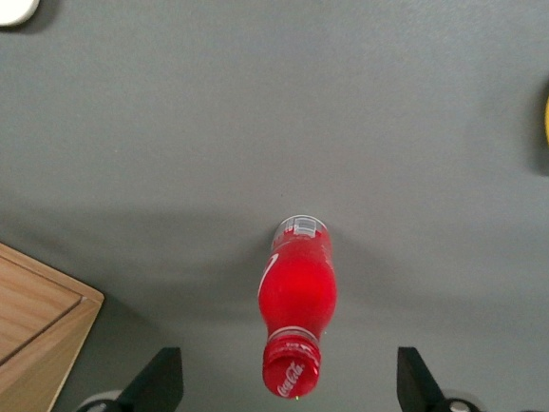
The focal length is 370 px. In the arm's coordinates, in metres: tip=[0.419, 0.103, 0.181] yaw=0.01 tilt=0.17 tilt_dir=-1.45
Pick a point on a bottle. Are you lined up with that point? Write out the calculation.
Bottle: at (296, 295)
Spot straight below the gripper: (287, 327)
Gap right in the picture ≈ 0.004 m
Gap up in the picture ≈ 0.000 m
Picture right, in the arm's axes = (cos(yaw), sin(yaw)) = (cos(0.01), sin(0.01)) = (1.000, 0.010)
Picture up, in the arm's axes = (-sin(yaw), cos(yaw)) = (-0.010, 1.000)
Move = gap right × picture right + gap up × picture up = 0.004 × (1.000, 0.010) + 0.000 × (-0.010, 1.000) = (0.004, 0.000) m
Goal = tip + move = (0.419, 0.103) + (0.004, 0.000) = (0.423, 0.103) m
Distance to move = √(0.004² + 0.000²) = 0.004 m
Lined up (within 0.02 m)? 0.004 < 0.02, so yes
